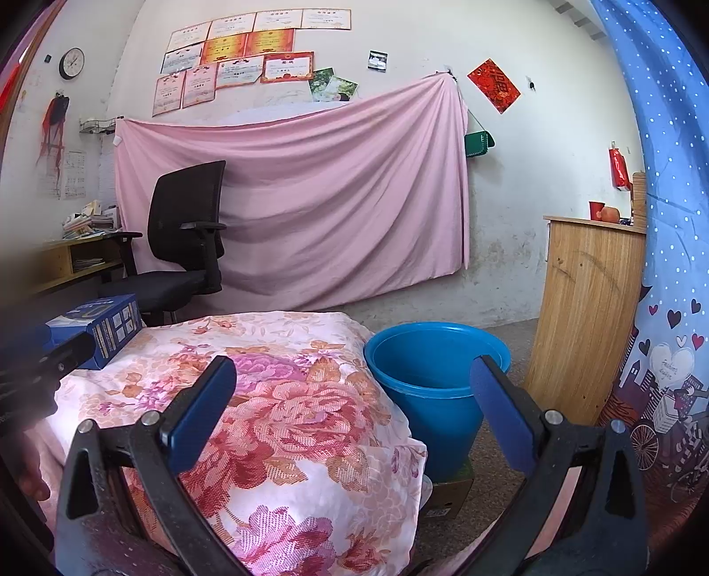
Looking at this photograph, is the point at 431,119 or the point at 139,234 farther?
the point at 431,119

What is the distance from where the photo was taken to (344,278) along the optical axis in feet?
4.167

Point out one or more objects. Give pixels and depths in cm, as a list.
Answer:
- blue bucket [432,376]: 56.6 cm

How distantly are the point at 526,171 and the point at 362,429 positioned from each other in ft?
5.842

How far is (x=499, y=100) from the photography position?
1.224 m

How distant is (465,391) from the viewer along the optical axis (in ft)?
1.060

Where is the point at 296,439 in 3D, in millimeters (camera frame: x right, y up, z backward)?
(-42, -124, -185)

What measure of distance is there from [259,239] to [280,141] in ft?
1.538

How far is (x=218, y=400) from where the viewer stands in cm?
8.6

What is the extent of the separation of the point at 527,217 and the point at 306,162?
4.420 ft

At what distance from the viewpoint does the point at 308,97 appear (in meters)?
1.119

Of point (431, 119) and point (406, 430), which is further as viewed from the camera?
point (431, 119)

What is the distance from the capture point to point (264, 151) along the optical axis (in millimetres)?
1098

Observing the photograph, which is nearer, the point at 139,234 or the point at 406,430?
the point at 406,430

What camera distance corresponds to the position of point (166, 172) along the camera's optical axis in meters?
1.046

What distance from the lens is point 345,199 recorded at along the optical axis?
4.009 feet

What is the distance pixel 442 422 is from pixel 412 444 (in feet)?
0.403

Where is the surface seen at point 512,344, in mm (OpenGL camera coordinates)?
(909, -351, -1297)
